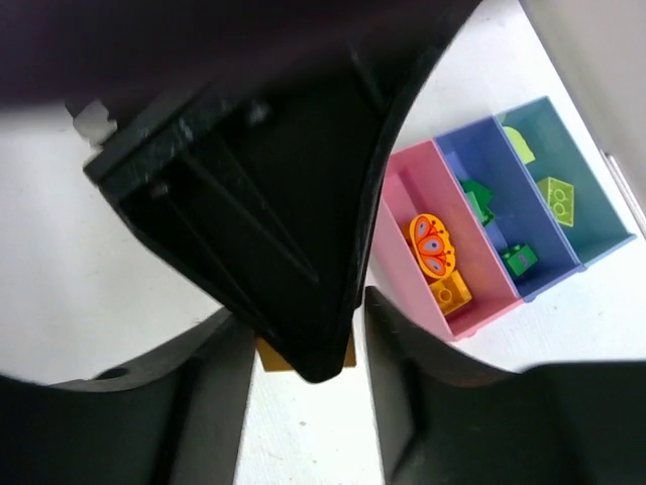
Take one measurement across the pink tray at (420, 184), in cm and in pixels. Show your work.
Physical size ≈ 9.7 cm
Edges: (383, 271), (476, 221)
Size in the image = √((476 - 383)² + (271 - 221)²) = 106 px
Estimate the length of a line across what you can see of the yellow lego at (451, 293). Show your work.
Physical size ≈ 3.0 cm
Edges: (443, 279), (459, 307)
Size in the image = √((459 - 443)² + (307 - 279)²) = 32 px
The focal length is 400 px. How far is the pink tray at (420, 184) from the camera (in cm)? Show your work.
Depth = focal length × physical size / size in the image = 400 × 9.7 / 106 = 36.6 cm
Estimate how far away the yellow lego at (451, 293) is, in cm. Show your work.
Depth = focal length × physical size / size in the image = 400 × 3.0 / 32 = 37.5 cm
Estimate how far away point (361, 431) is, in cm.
35.7
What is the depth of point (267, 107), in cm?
8.7
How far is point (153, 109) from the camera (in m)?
0.08
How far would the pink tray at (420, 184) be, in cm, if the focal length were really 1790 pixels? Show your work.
Depth = focal length × physical size / size in the image = 1790 × 9.7 / 106 = 163.8 cm
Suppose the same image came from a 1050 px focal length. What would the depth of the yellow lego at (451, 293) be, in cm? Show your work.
Depth = focal length × physical size / size in the image = 1050 × 3.0 / 32 = 98.4 cm
